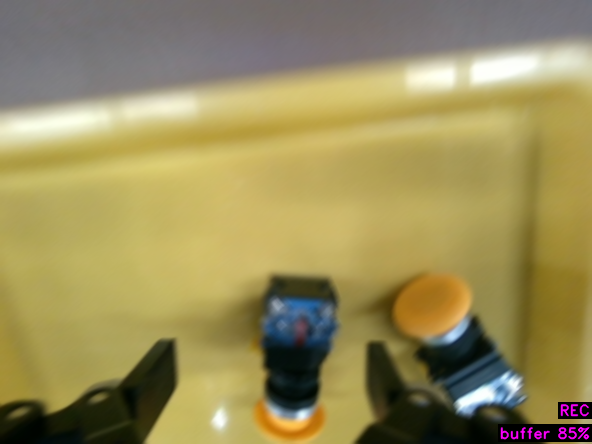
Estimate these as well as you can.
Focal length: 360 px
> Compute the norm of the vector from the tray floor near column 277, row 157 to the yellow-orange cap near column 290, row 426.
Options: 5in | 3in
5in
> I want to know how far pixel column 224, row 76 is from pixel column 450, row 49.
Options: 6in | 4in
4in
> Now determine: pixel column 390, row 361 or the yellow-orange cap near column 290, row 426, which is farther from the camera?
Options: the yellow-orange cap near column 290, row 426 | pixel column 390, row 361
the yellow-orange cap near column 290, row 426
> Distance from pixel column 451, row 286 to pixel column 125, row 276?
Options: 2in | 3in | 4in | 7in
7in
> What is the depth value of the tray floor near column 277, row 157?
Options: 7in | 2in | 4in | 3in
7in
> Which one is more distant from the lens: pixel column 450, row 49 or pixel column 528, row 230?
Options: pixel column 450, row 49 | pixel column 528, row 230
pixel column 528, row 230
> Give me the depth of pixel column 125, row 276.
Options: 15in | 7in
7in
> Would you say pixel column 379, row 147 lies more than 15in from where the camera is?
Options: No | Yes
No
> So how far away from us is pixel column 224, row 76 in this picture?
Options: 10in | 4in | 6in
6in
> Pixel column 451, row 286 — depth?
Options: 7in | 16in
7in
